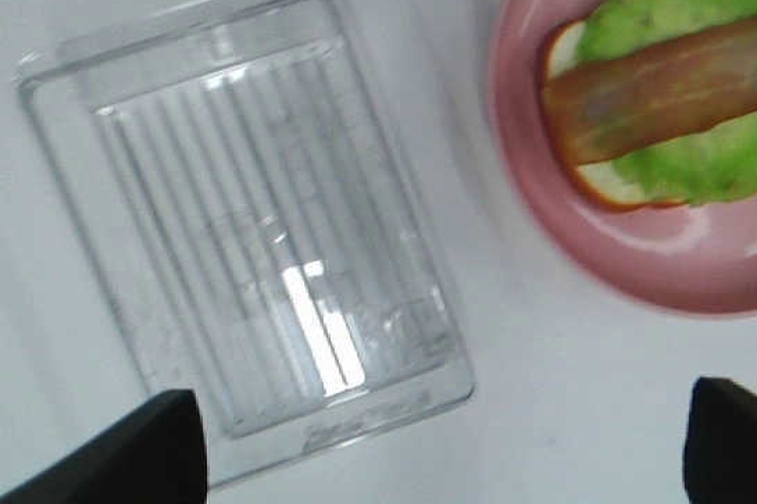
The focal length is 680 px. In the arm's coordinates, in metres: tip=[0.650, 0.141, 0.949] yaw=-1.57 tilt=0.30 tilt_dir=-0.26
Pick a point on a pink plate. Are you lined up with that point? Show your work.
Pink plate: at (754, 254)
Where the gripper would land: (397, 281)
Gap right in the image ~ 0.178 m
Gap up in the image ~ 0.016 m
Image right, in the arm's axes = (cos(yaw), sin(yaw)) = (cos(-1.57), sin(-1.57)) = (0.001, -1.000)
Image up, in the arm's axes = (-sin(yaw), cos(yaw)) = (1.000, 0.001)
Move = gap right * image right + gap up * image up = 0.178 * (0.001, -1.000) + 0.016 * (1.000, 0.001) = (0.016, -0.178) m
Goal = tip + move = (0.650, 0.141) + (0.016, -0.178) = (0.666, -0.037) m
Length of the move = sqrt(0.016**2 + (-0.178)**2) = 0.179 m
Lined up (within 0.02 m)? 0.179 >= 0.02, so no
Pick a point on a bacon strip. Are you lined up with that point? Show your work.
Bacon strip: at (681, 86)
Where the gripper would land: (397, 281)
Gap right in the image ~ 0.125 m
Gap up in the image ~ 0.093 m
Image right, in the arm's axes = (cos(yaw), sin(yaw)) = (cos(-1.57), sin(-1.57)) = (0.001, -1.000)
Image up, in the arm's axes = (-sin(yaw), cos(yaw)) = (1.000, 0.001)
Move = gap right * image right + gap up * image up = 0.125 * (0.001, -1.000) + 0.093 * (1.000, 0.001) = (0.093, -0.125) m
Goal = tip + move = (0.650, 0.141) + (0.093, -0.125) = (0.743, 0.016) m
Length of the move = sqrt(0.093**2 + (-0.125)**2) = 0.156 m
Lined up (within 0.02 m)? 0.156 >= 0.02, so no
